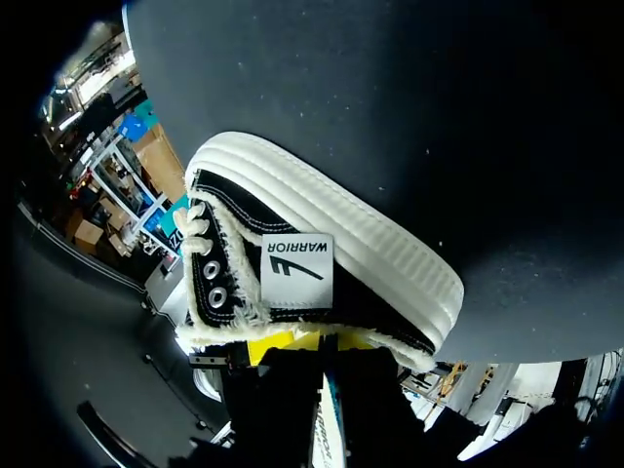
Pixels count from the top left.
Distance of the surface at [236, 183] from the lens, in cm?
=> Maybe 11.5 cm.
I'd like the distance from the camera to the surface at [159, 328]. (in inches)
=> Roughly 103.3 in from the viewpoint.
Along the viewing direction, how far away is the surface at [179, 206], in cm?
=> Looks like 43.7 cm.
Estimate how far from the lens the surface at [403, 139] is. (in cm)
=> Somewhere near 6.4 cm.
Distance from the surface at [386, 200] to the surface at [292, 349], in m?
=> Estimated: 0.081 m.
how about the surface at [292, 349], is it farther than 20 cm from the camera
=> no
